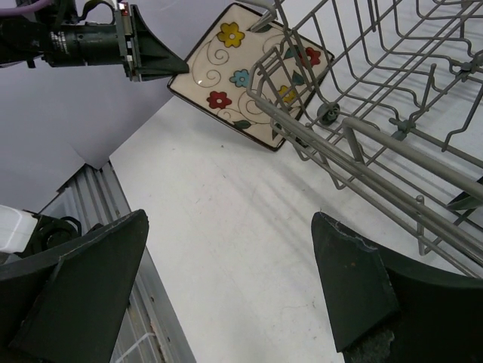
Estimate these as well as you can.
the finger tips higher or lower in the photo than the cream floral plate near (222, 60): Lower
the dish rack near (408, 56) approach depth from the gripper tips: 34.4 cm
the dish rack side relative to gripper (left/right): Right
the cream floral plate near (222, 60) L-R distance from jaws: 2.8 cm left
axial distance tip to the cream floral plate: 38.5 cm
